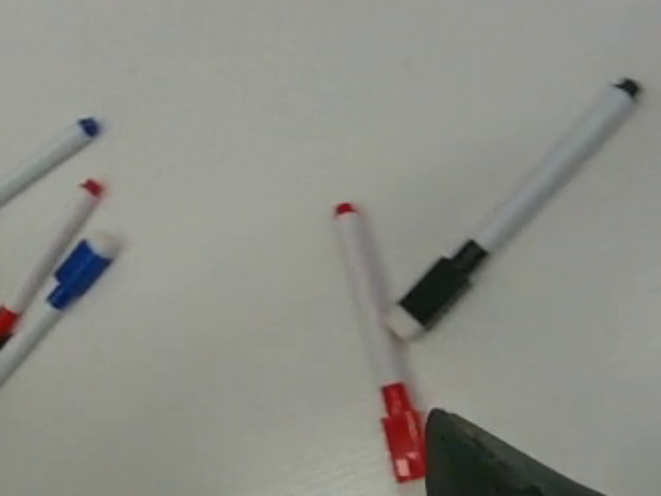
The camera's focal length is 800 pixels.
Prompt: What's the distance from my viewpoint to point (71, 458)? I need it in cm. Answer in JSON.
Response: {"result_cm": 32.7}

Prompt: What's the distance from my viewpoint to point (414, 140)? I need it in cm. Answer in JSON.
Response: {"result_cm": 30.8}

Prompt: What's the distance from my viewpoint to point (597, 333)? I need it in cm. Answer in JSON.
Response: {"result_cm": 26.8}

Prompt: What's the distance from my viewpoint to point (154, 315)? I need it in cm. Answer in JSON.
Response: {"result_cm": 32.9}

